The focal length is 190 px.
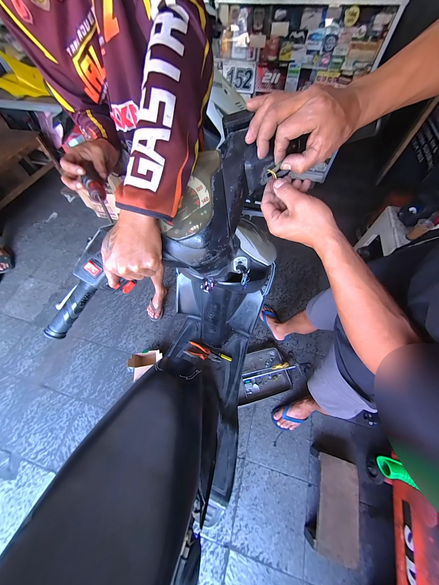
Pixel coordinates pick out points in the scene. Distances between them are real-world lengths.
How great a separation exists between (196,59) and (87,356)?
4.443ft

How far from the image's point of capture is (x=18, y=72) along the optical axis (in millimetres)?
1462

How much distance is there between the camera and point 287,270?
4.624 ft

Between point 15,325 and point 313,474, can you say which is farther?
point 15,325

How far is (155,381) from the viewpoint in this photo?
1.379 ft

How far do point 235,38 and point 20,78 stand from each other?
5.412 ft

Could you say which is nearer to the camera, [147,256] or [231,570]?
[147,256]

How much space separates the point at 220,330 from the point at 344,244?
61.5cm

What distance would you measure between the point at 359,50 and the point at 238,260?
162.2 cm

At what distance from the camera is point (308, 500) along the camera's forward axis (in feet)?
2.75

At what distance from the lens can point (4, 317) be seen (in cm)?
126.8

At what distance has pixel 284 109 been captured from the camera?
23.9cm

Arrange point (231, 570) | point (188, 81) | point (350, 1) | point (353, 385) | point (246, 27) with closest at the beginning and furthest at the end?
point (188, 81), point (353, 385), point (231, 570), point (350, 1), point (246, 27)

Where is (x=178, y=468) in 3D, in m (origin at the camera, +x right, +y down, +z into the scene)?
(-0.080, 0.346, 0.380)

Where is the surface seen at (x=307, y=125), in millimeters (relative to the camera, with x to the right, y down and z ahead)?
(109, -206, 238)

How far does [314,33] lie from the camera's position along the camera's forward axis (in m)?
1.08

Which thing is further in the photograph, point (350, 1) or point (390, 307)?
point (350, 1)

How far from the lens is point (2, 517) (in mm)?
832

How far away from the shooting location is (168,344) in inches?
46.33

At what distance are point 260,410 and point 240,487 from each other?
31.5cm

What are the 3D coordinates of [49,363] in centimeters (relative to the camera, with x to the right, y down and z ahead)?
(-99.1, 41.3, 112.9)

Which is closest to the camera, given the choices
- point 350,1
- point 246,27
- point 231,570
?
point 231,570

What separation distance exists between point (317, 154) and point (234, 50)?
165.8cm
